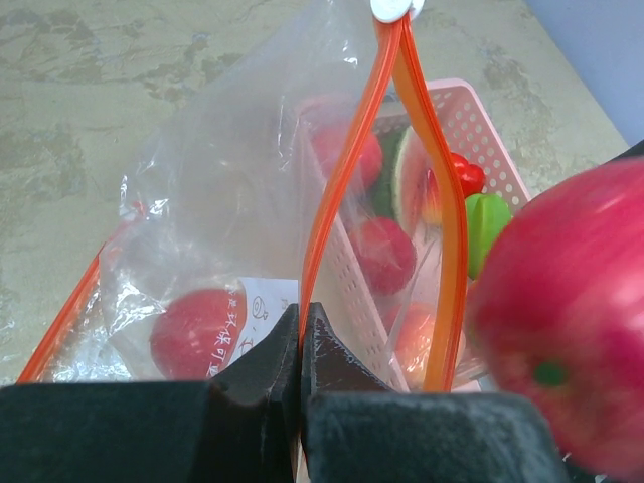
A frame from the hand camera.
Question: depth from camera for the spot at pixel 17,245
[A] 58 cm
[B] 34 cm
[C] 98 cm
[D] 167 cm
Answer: [B] 34 cm

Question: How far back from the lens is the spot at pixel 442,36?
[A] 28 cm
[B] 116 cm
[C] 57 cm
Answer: [C] 57 cm

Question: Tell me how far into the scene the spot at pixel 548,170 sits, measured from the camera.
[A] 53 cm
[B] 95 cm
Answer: [A] 53 cm

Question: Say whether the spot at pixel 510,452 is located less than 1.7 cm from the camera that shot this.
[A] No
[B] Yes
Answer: [A] No

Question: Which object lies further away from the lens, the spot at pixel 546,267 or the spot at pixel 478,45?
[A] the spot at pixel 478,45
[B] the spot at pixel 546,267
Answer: [A] the spot at pixel 478,45

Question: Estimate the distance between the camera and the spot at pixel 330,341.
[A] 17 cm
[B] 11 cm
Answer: [B] 11 cm

